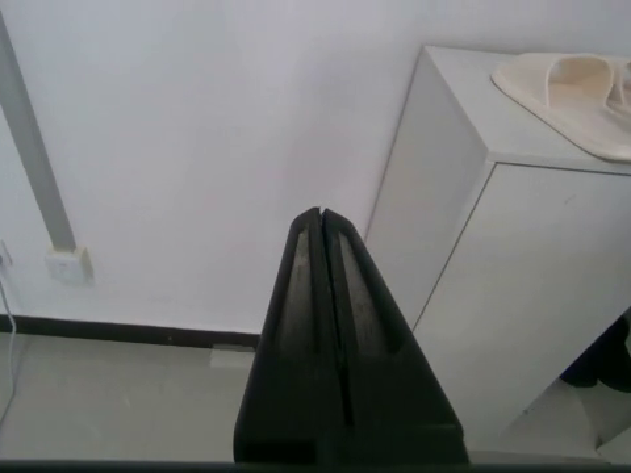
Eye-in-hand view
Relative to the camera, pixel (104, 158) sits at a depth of 73 centimetres.
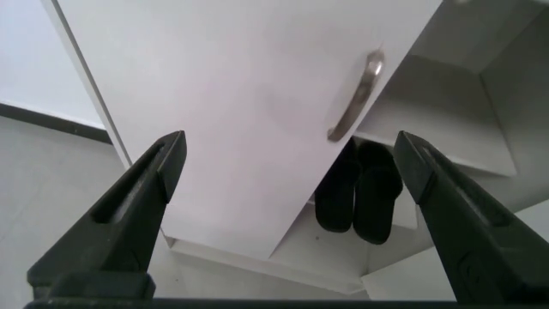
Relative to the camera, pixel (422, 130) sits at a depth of 46 centimetres.
